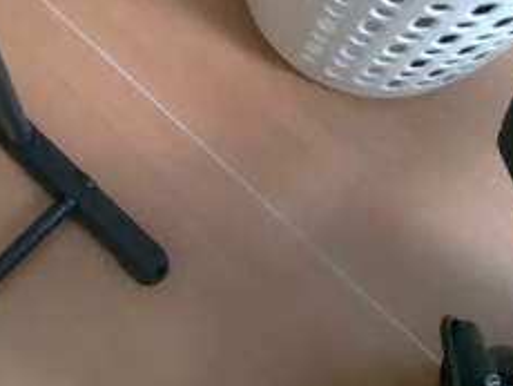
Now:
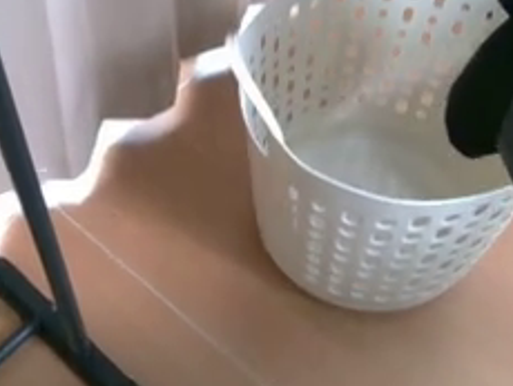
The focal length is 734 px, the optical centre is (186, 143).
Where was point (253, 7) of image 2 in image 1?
out of view
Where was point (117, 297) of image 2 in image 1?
[63, 67]
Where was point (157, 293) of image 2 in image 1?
[113, 63]
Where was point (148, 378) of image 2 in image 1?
[102, 167]
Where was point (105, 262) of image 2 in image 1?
[48, 20]
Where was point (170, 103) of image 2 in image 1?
out of view
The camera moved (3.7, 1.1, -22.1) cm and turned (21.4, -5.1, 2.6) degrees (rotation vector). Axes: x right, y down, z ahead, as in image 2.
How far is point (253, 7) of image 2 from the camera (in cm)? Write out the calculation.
In image 1: out of view, so can't triangulate
Depth by eye ≈ 133.9 cm
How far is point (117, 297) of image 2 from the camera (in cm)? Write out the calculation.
In image 1: (63, 67)
Lens distortion: small
Without the rotation = (63, 67) rotated by (-21.4, 5.1, -2.6) degrees = (130, 350)
Parallax in y = 350 - 297 = 53 px
Pixels from centre = 350 - 143 = 207 px
Depth = (focal length * move down - pixels from centre * move ahead) / parallax = (734 * 1.1 - 207 * (-22.1)) / 53 = (807.4 - (-4574.7)) / 53 = 5382.1 / 53 = 101.5 cm
